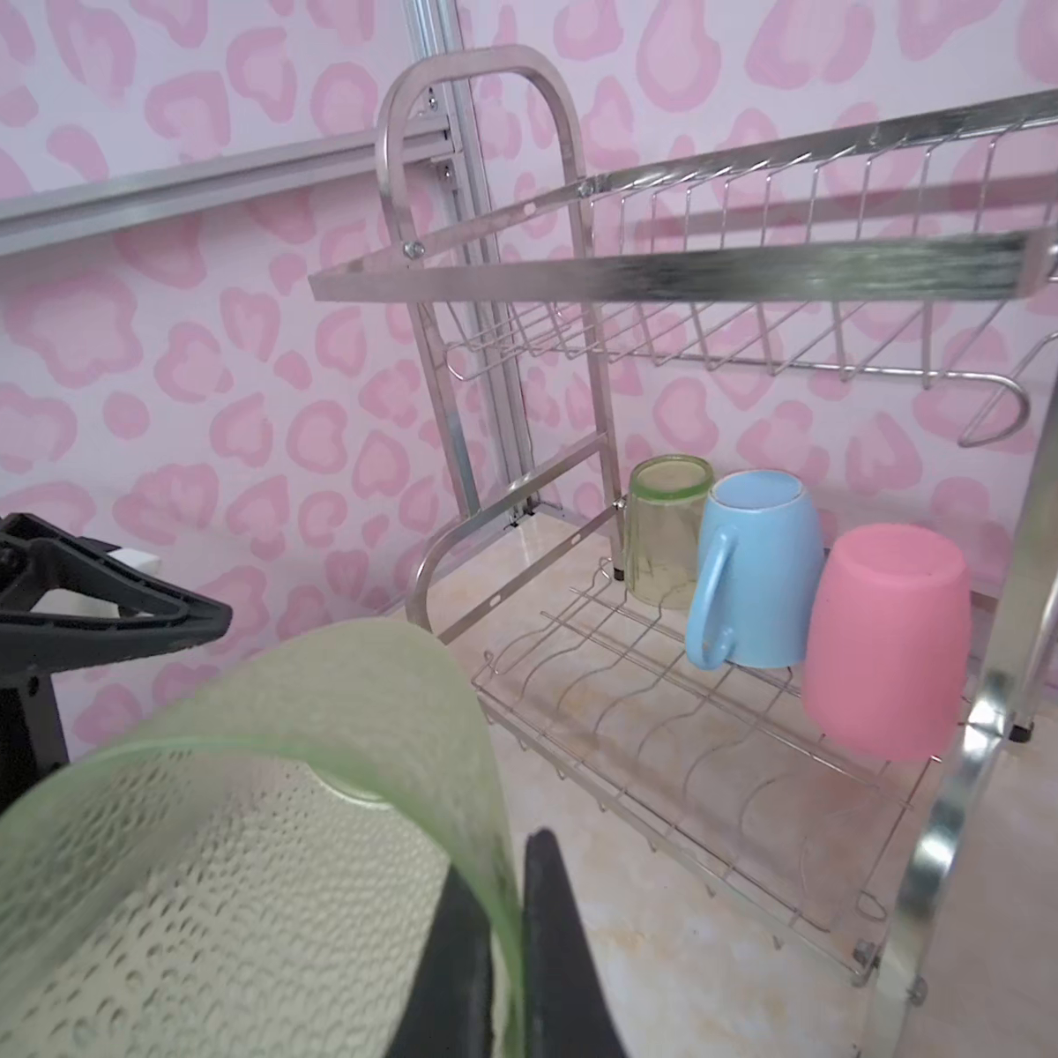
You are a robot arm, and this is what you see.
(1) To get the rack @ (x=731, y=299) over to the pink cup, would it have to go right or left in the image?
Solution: right
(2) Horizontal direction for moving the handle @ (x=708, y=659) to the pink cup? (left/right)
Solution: right
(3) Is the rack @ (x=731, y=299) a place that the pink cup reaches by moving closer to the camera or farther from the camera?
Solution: closer
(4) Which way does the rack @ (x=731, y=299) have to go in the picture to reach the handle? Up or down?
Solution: down
